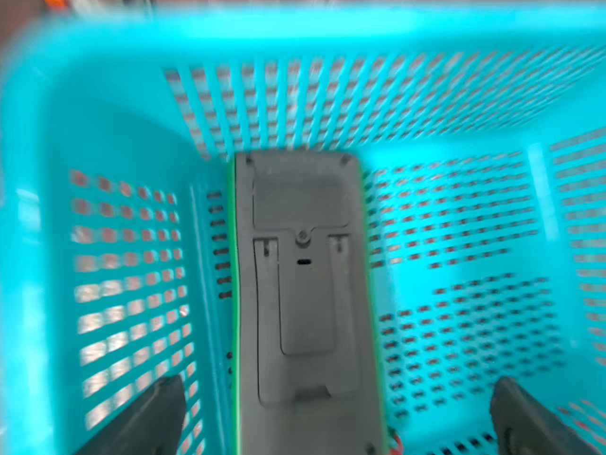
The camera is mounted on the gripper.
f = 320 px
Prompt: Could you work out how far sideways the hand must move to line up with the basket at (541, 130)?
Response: 17.0cm right

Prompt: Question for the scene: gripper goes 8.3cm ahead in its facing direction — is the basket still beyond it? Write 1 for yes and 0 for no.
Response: 1

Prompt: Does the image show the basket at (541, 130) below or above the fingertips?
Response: above

